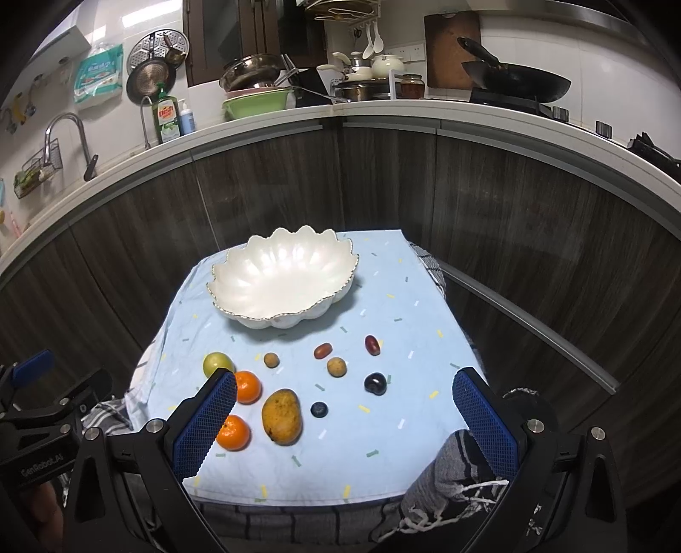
How far does the spot at (439, 396) lie from the point of view of this shot? A rough figure will do.

31 cm

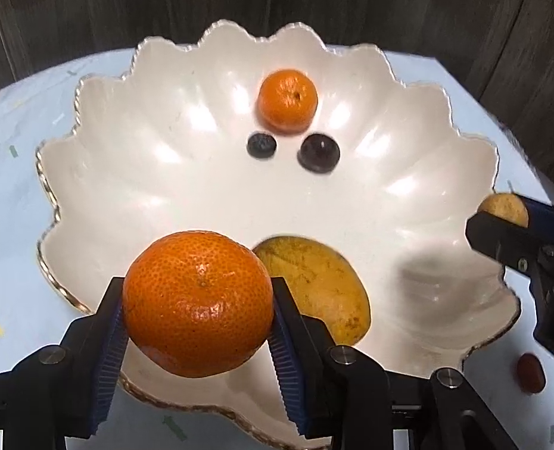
How far does the spot at (379, 106) lie from the point of view of this shot? A rough figure will do.

28 cm

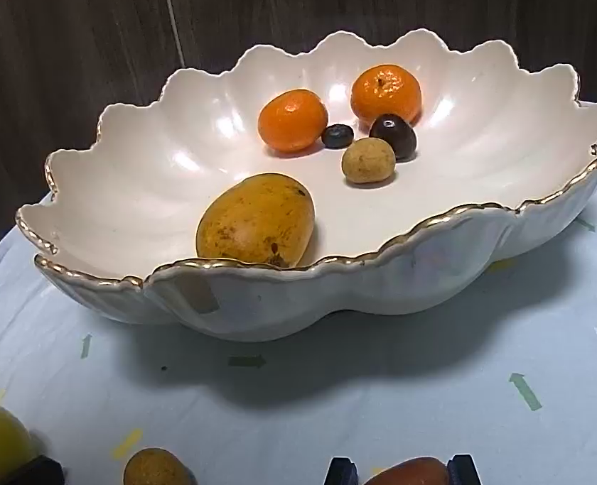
How far does the spot at (355, 456) lie from the point of view of this shot? A rough figure will do.

12 cm

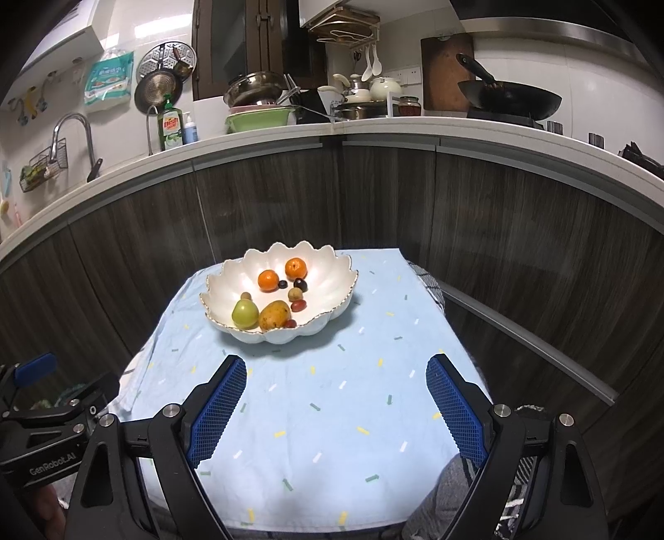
How far does the spot at (374, 90) lie from the point of view of this shot? A rough figure will do.

95 cm

